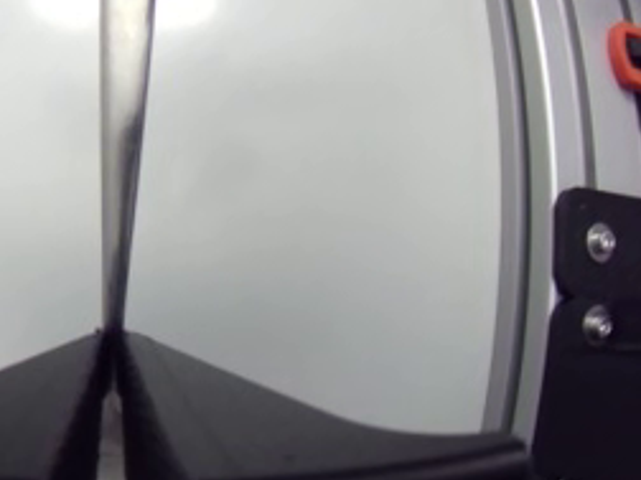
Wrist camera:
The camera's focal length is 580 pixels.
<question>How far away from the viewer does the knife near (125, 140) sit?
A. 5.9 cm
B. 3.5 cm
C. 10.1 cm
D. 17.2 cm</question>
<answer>C.</answer>
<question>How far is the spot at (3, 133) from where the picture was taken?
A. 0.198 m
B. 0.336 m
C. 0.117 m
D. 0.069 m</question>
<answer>A.</answer>
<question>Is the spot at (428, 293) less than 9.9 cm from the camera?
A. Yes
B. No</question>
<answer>B.</answer>
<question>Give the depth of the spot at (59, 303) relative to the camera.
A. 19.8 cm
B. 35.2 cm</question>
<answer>A.</answer>
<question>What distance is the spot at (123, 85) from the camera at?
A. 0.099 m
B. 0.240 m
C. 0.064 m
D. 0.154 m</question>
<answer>A.</answer>
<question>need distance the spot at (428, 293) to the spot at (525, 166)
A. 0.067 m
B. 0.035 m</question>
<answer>A.</answer>
